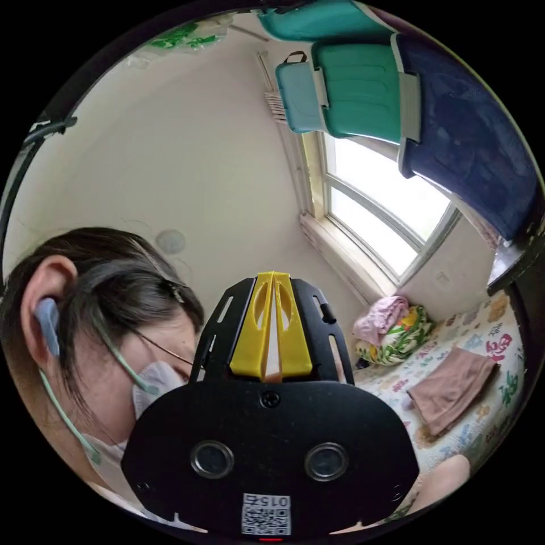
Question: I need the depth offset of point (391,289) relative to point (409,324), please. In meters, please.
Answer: ~0.50 metres

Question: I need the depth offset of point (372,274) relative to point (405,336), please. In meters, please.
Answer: ~0.72 metres

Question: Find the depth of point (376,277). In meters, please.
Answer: ~2.28 metres

